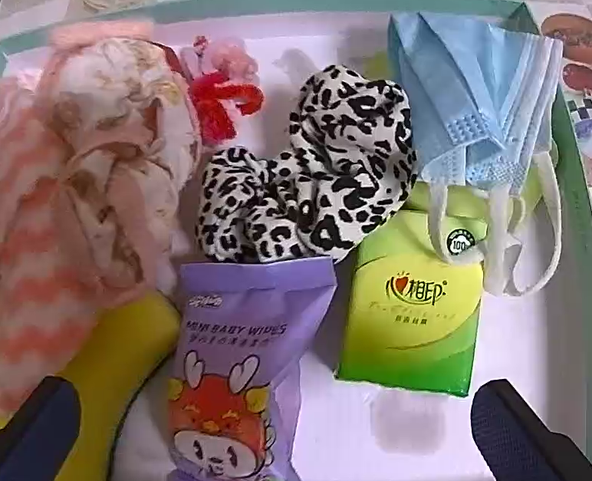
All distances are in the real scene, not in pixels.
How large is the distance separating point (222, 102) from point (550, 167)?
0.448 ft

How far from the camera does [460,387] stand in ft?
0.48

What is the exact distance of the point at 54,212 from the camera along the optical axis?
132mm

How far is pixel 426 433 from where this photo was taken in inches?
6.47

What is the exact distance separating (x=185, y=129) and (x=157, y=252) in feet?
0.17

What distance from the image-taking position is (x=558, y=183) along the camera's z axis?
17.9 cm

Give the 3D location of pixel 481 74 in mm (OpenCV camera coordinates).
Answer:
(65, -57, 147)

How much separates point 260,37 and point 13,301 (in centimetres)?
17.2

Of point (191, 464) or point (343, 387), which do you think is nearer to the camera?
point (191, 464)

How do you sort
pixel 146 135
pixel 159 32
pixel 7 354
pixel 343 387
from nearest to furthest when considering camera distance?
pixel 7 354
pixel 146 135
pixel 343 387
pixel 159 32

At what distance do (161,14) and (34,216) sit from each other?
12.9 centimetres

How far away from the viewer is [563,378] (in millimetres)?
163

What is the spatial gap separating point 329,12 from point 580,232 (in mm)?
153

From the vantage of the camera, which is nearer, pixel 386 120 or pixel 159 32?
pixel 386 120

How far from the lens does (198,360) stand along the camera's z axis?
5.79 inches

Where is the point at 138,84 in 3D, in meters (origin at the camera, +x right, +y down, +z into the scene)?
(-0.054, -0.054, 0.150)

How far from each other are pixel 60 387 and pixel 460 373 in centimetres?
12.2

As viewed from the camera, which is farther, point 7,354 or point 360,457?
point 360,457

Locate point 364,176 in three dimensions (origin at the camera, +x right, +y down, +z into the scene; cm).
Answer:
(2.3, -2.1, 15.4)

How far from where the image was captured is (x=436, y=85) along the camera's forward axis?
150 millimetres

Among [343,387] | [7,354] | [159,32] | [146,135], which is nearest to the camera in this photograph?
[7,354]

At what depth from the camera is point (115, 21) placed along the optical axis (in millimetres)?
150

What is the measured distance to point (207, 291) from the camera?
16.8 cm
